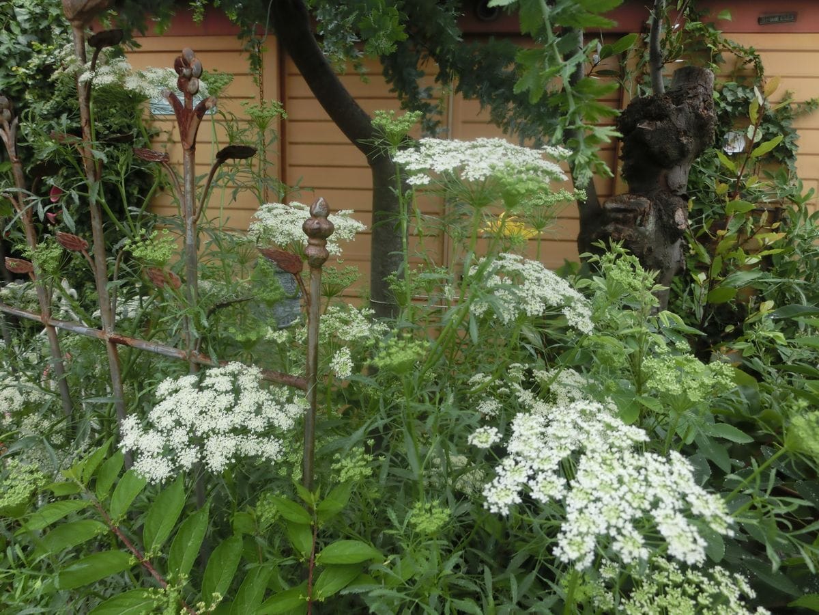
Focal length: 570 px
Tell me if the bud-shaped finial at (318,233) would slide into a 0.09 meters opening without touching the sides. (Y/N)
Y.

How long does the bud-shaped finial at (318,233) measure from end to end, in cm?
Roughly 8.4 centimeters.

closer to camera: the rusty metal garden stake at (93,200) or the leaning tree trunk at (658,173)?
The nearer one is the rusty metal garden stake.

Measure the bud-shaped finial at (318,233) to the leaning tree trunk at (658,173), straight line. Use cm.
About 122.6 centimeters.

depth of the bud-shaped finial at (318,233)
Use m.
It's 0.679 meters away.

